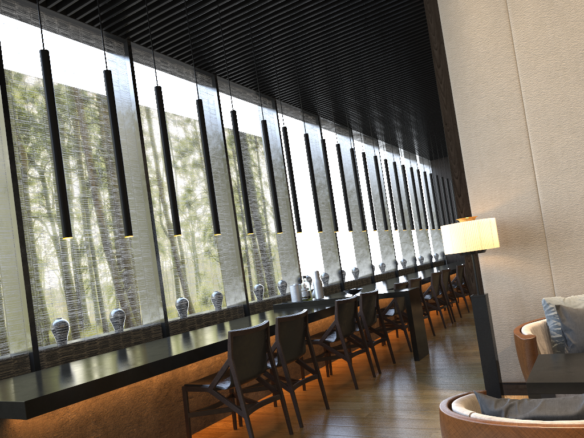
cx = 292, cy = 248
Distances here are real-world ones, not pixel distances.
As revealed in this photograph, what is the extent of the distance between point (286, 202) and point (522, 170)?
15.7 feet

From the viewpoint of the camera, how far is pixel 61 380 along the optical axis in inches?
121

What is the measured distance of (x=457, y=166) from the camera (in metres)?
3.92

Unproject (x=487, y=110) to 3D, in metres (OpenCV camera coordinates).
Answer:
(1.47, -1.04, 3.80)

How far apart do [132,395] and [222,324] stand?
70.6 inches

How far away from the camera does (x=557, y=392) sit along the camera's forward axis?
85.5 inches

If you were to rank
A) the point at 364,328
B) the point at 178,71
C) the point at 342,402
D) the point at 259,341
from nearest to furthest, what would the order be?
1. the point at 259,341
2. the point at 342,402
3. the point at 364,328
4. the point at 178,71

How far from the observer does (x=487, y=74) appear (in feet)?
12.4

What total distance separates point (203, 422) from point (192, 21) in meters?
4.10

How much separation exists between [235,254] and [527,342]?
14.3 feet

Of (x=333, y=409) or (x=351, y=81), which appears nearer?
(x=333, y=409)

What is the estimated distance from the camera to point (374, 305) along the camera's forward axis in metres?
5.46

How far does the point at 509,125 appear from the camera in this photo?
147 inches

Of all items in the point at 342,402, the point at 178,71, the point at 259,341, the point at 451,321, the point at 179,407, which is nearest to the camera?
the point at 259,341

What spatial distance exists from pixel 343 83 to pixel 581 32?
474 centimetres

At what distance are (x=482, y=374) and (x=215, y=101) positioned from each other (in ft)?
15.8

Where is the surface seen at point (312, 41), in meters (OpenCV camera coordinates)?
(0.26, -2.60, 6.32)

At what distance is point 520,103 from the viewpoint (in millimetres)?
3682

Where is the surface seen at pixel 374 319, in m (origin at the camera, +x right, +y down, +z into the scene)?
(0.89, 0.77, 5.46)

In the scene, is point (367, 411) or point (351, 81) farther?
point (351, 81)

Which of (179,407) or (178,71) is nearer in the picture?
(179,407)

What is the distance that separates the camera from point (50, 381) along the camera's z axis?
10.1ft

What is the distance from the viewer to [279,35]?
5976 millimetres
